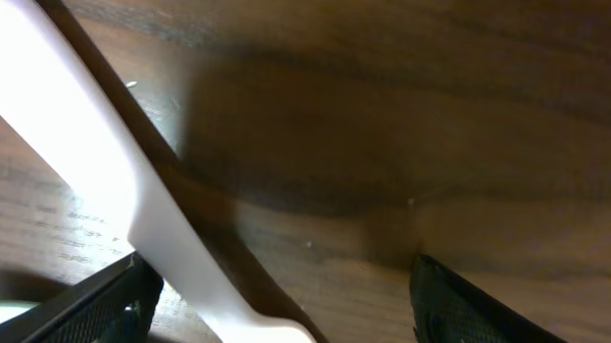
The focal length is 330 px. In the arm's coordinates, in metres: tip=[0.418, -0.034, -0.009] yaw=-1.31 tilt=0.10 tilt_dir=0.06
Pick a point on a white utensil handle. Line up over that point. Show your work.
White utensil handle: at (21, 66)
Going straight down, the gripper lands at: (280, 274)
Offset right in the image ~ -0.058 m
Offset up in the image ~ 0.060 m
Image right, in the arm's axes = (cos(yaw), sin(yaw)) = (cos(-1.31), sin(-1.31)) = (0.258, -0.966)
Image up, in the arm's axes = (-sin(yaw), cos(yaw)) = (0.966, 0.258)
Move = offset right * image right + offset up * image up = -0.058 * (0.258, -0.966) + 0.060 * (0.966, 0.258) = (0.043, 0.072) m
New position = tip + move = (0.418, -0.034) + (0.043, 0.072) = (0.461, 0.038) m
Distance to move = sqrt(0.043**2 + 0.072**2) = 0.084 m
Already lined up (within 0.02 m)? 0.084 >= 0.02, so no
